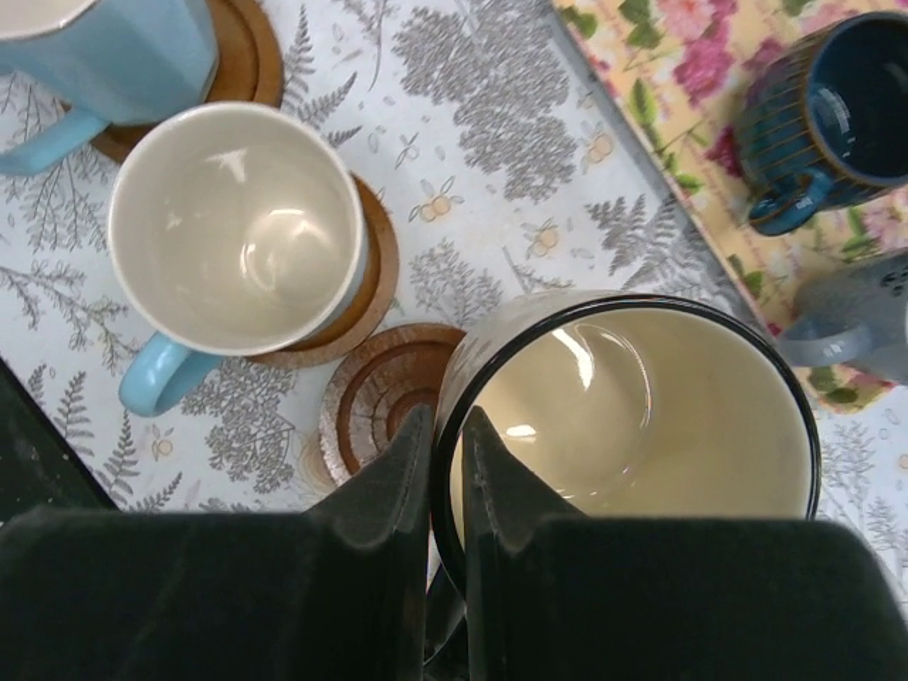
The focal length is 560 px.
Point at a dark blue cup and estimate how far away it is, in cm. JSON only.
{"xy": [840, 117], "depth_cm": 29.7}
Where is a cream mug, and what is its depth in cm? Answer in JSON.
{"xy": [237, 240], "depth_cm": 27.0}
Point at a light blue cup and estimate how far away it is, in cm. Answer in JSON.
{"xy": [131, 63], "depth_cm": 20.1}
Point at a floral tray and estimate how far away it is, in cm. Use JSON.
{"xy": [676, 63], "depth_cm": 30.2}
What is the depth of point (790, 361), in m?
0.259
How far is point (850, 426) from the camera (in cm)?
32.5
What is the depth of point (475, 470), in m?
0.097
